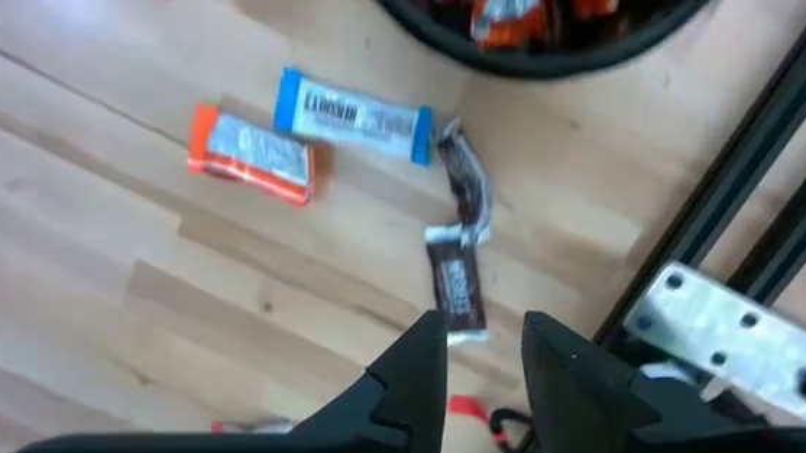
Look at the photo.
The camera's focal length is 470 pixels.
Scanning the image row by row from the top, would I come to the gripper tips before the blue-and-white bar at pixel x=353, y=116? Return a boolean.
False.
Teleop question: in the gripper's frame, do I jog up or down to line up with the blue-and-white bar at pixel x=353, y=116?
You'd move up.
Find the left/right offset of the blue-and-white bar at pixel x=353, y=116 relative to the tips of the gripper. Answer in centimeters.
From here, 6.6 cm left.
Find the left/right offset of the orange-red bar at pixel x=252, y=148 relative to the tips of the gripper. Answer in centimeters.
From here, 12.8 cm left.
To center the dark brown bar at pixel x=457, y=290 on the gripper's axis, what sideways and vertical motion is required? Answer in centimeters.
It's 0.7 cm left and 6.9 cm down.
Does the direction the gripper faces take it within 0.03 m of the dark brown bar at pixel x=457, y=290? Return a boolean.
False
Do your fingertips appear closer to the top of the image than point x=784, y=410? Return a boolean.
True.
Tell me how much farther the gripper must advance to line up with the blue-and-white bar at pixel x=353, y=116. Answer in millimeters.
I'd say 181 mm.
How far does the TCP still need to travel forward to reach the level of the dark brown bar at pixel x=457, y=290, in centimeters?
17.8 cm more.
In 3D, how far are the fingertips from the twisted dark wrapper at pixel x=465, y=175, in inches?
It measures 6.8 in.
